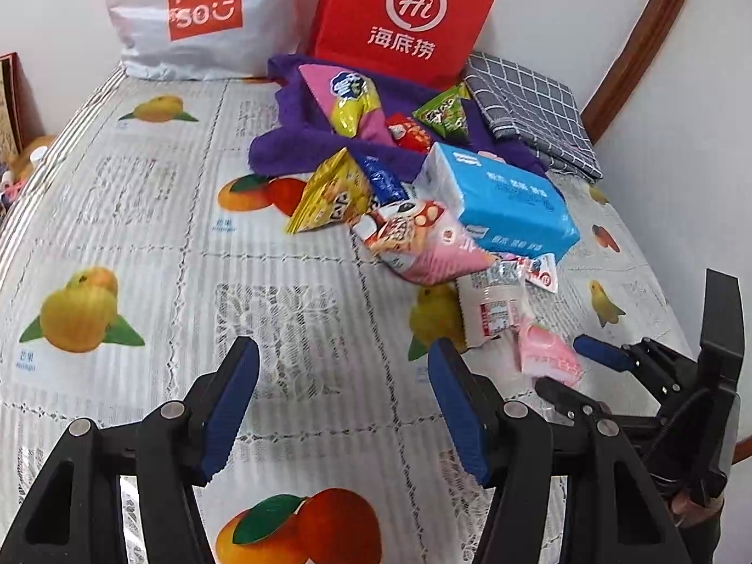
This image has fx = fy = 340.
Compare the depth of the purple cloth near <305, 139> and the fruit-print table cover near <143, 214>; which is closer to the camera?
the fruit-print table cover
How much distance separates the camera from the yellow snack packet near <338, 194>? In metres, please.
0.23 m
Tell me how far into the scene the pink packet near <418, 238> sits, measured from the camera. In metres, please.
0.21 m
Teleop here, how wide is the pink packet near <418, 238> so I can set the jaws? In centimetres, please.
7 cm
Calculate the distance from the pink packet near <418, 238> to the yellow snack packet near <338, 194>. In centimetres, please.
6 cm
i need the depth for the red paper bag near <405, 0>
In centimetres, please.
34 cm
